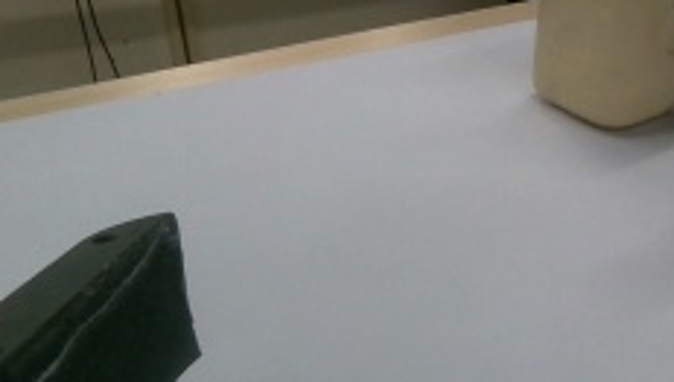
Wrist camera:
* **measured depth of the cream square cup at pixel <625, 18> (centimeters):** 32.3
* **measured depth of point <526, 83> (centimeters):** 42.8
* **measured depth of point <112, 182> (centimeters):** 34.3
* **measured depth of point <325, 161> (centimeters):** 35.0
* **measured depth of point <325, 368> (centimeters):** 22.7
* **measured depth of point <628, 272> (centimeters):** 25.8
